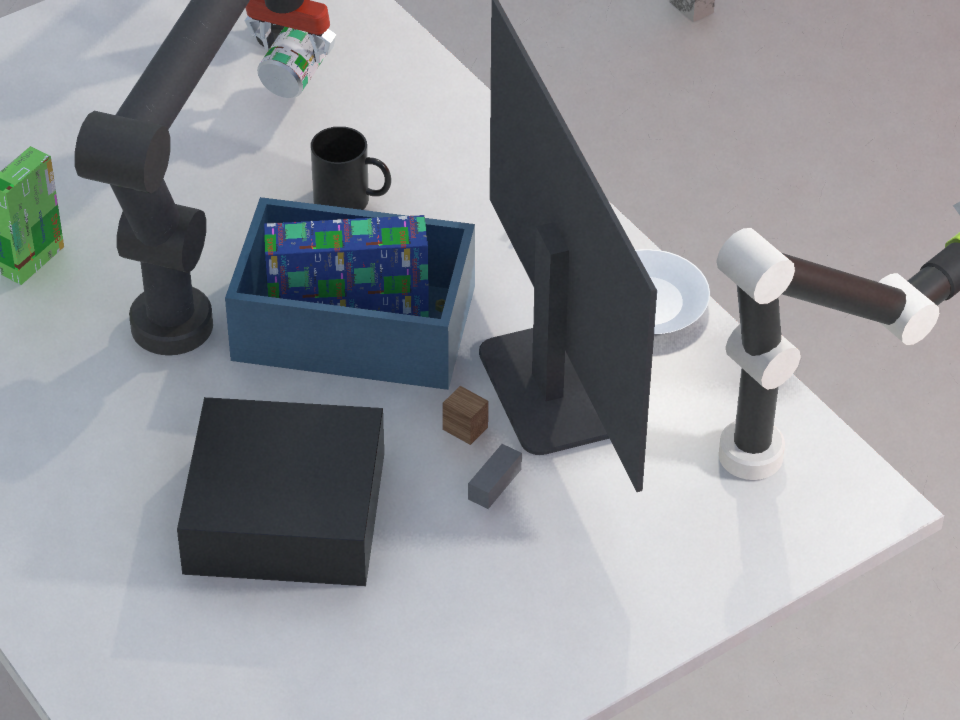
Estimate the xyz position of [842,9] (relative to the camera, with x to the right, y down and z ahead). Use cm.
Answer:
(74.4, -72.0, 546.4)

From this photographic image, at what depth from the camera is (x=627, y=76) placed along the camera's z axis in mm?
5313

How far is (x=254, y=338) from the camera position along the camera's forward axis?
140.17 inches

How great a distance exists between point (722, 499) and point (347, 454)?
48.9 centimetres

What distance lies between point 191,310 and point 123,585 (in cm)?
44.8

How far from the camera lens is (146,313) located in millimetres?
3613

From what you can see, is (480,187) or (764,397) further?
(480,187)

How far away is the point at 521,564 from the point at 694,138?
6.522 feet

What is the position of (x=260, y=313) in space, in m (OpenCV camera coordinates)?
(-0.291, -0.062, 3.524)

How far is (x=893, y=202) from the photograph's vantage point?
5058mm

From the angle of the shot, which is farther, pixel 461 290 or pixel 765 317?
pixel 461 290

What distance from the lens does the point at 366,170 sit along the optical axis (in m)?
3.77

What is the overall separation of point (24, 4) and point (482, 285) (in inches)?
82.25

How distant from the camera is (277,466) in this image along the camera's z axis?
10.987 ft

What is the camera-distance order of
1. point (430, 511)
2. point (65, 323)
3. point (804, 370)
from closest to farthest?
1. point (430, 511)
2. point (65, 323)
3. point (804, 370)

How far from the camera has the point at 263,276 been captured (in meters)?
3.68

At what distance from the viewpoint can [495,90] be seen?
3521mm
